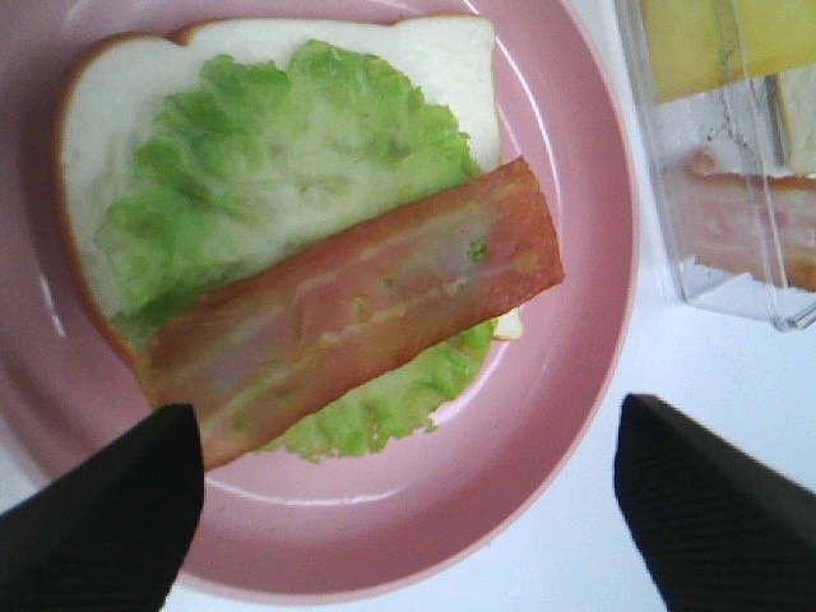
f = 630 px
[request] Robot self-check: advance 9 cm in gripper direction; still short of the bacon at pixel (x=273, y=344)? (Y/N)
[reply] N
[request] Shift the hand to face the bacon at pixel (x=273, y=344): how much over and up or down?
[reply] 3.3 cm left, 0.0 cm up
